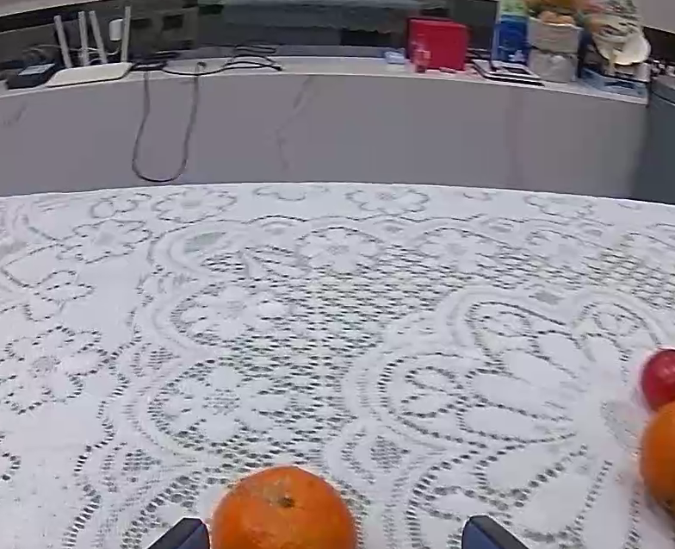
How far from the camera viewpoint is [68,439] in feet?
0.80

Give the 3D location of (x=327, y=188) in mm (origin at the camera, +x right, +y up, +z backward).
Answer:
(-8, 67, -495)

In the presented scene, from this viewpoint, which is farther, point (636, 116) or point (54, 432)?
point (636, 116)

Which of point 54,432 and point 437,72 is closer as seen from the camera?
point 54,432

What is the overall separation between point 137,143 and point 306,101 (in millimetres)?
414

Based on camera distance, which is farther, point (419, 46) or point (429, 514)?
point (419, 46)

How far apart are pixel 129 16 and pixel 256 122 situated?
0.48 m

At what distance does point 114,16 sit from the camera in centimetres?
153.2

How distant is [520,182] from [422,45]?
42.7cm

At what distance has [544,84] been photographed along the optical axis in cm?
153.6

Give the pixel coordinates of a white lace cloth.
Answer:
(159, 336)

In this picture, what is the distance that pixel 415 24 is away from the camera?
1581 mm

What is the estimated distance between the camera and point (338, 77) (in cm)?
145.6

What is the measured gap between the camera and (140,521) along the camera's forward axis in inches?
8.13

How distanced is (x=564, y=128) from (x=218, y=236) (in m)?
1.34

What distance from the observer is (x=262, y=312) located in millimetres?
332

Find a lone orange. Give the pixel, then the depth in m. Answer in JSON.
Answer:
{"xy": [285, 538], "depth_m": 0.166}

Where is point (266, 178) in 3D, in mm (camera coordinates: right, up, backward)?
(-171, 235, -1552)

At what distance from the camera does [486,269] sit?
38.4 centimetres
